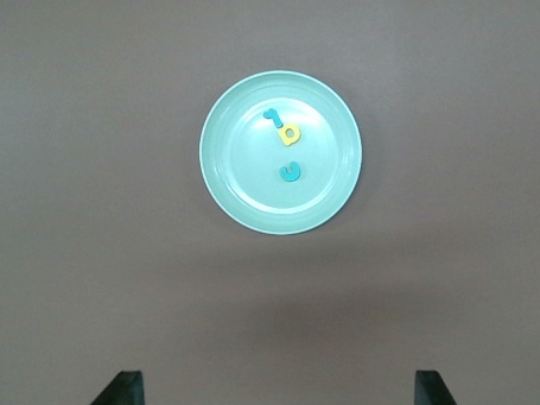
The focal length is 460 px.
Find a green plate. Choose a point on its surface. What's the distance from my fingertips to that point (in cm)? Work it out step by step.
Where the fingertips would meet: pixel (281, 381), depth ≈ 16.4 cm
Green plate: pixel (241, 173), depth ≈ 58.0 cm
Ahead = object depth − fingertip depth = 58.0 − 16.4 = 41.6 cm
Right of the fingertips ≈ -7.6 cm
Down from the fingertips ≈ -10.4 cm
Total distance = √(ahead² + right² + down²) = √(41.6² + (-7.6)² + (-10.4)²) = 43.5 cm
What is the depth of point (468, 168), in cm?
57.8
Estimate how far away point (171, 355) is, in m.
0.622
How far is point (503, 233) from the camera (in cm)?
58.6
